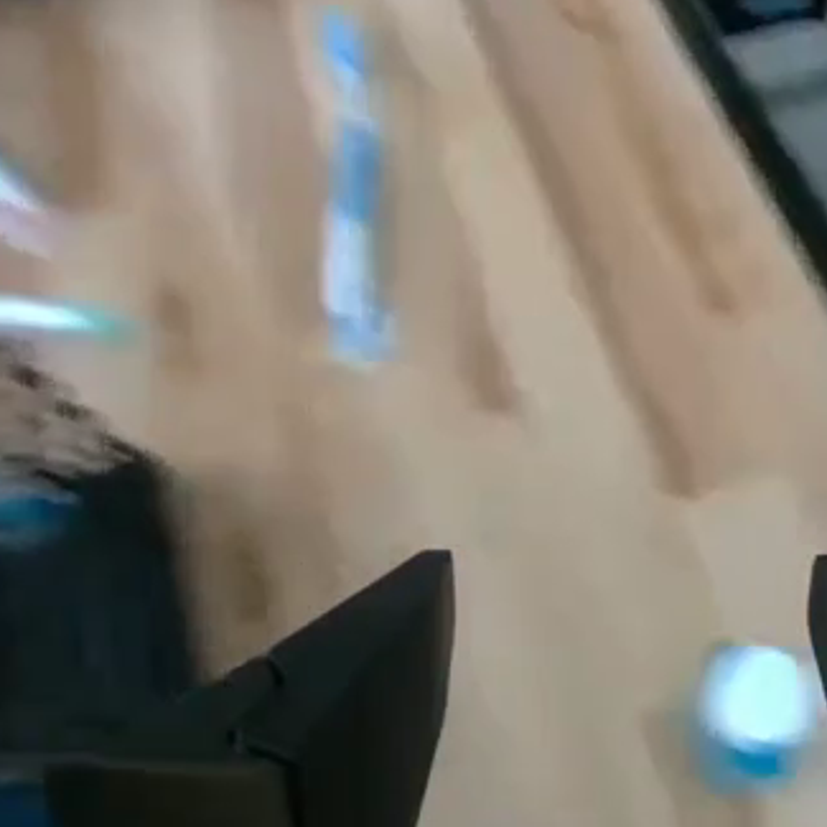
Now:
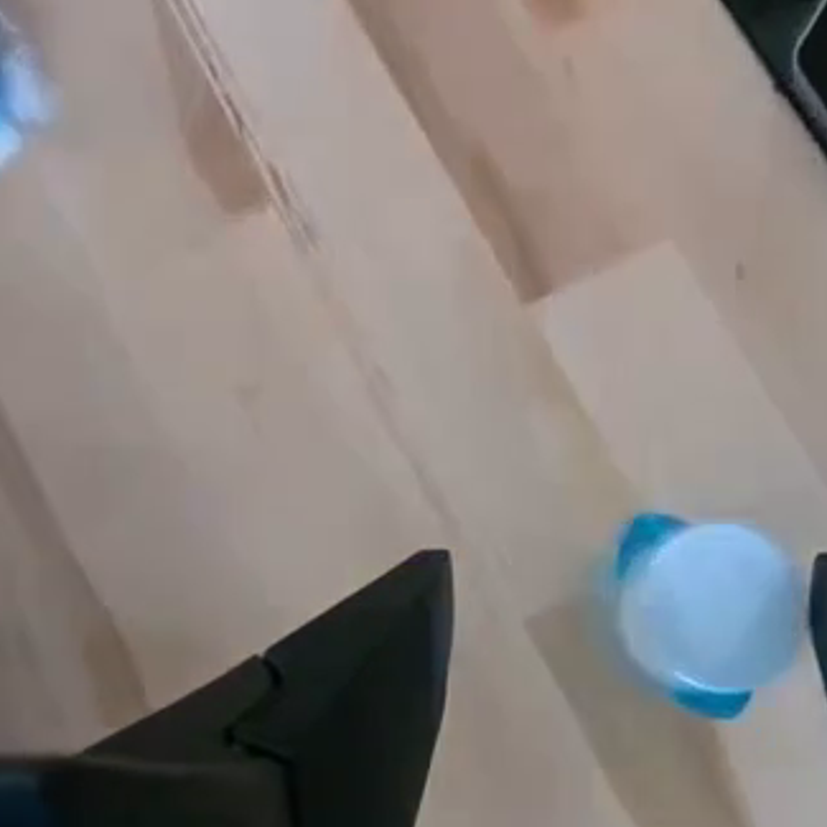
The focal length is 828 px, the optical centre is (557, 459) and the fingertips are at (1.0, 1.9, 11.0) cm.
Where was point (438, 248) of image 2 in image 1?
[616, 453]
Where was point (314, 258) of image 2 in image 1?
[537, 449]
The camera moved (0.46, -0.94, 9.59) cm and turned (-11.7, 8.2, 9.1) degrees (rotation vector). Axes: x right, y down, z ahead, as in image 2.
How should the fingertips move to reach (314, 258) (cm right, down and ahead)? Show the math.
Same point in image 1: (537, 449)
Lens distortion: small
With the camera's turn undone = (537, 449) rotated by (11.7, -8.2, -9.1) degrees = (400, 289)
Parallax in x = 400 - 314 = 86 px
Pixels from centre = 400 - 557 = -157 px
Depth = (focal length * move right - pixels from centre * move ahead) / parallax = (828 * 0.46 - (-157) * 9.59) / 86 = (380.88 - (-1505.63)) / 86 = 1886.51 / 86 = 21.9 cm
Right of the camera = (x - centre x) * depth / focal length = (314 - 557) * 21.9 / 828 = -6.4 cm
Down from the camera = (y - centre y) * depth / focal length = (258 - 459) * 21.9 / 828 = -5.3 cm
From the fingertips = (right, down, depth) - fingertips = (-6.4, -5.3, 21.9) - (1.0, 1.9, 11.0) = (-7.4, -7.2, 10.9) cm
Would closing now pinch that exact spot? no
